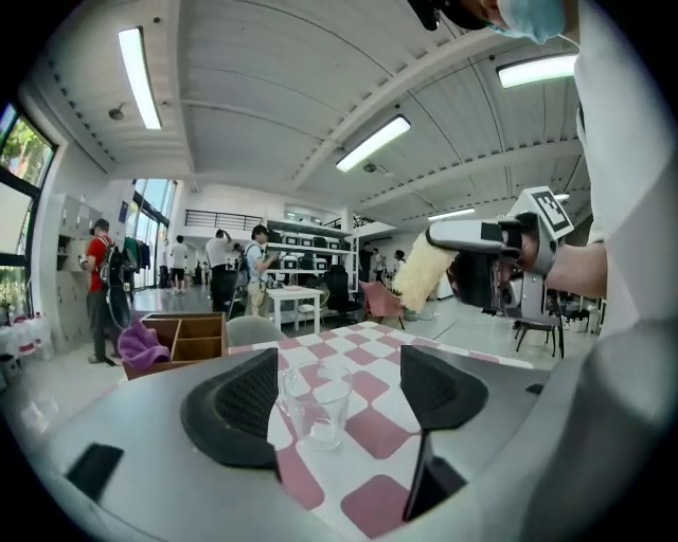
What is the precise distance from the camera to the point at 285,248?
2.632 meters

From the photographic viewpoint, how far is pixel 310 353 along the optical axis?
0.412m

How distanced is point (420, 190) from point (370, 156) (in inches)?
61.01

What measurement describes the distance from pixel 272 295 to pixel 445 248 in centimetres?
181.7

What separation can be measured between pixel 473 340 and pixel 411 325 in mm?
1116

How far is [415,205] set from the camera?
3971mm

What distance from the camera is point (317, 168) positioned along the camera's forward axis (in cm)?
265.1

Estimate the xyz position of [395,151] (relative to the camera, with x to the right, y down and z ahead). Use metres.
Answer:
(0.875, -1.874, 2.115)

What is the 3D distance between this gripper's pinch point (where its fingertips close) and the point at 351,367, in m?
0.293

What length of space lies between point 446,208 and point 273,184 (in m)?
4.516

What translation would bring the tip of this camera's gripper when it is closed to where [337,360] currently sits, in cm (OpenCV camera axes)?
(-1.5, 17.9, 26.7)

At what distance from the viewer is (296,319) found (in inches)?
92.95

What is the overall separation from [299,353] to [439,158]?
3206mm

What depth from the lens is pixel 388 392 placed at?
0.256 meters

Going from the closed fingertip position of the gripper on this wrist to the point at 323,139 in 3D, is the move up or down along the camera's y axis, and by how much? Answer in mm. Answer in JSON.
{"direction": "up", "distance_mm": 1928}

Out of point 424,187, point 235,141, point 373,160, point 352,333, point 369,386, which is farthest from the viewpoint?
point 424,187

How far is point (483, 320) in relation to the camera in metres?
2.715

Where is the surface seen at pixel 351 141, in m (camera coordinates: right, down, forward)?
(0.159, -1.893, 1.969)

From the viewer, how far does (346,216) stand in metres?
3.871

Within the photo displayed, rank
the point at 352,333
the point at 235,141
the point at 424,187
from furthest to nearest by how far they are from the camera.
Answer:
the point at 424,187 > the point at 235,141 > the point at 352,333

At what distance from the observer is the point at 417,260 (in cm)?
16.2

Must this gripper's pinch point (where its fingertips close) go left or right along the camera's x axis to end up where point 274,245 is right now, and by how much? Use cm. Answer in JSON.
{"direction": "left", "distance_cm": 105.8}

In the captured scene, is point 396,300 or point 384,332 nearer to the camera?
point 384,332

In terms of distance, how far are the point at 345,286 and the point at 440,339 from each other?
6.013 ft

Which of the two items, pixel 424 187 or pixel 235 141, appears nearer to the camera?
pixel 235 141

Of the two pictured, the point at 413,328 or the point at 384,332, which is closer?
the point at 384,332

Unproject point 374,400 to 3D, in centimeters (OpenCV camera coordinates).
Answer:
(6.1, 23.5, 23.6)
